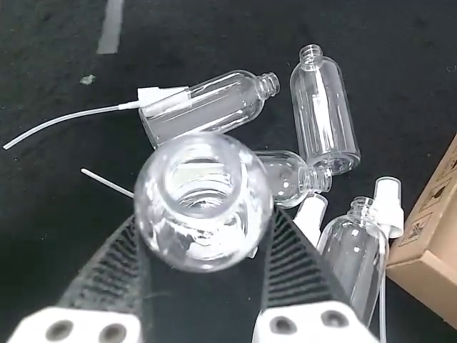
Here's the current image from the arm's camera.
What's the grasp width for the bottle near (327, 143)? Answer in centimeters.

Maybe 4.1 centimeters.

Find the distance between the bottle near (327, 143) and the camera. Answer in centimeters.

That's 22.8 centimeters.

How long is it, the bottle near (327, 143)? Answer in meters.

It's 0.107 meters long.

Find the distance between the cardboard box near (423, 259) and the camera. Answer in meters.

Its depth is about 0.187 meters.

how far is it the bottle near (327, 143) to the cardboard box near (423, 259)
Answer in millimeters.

Looks like 91 millimeters.

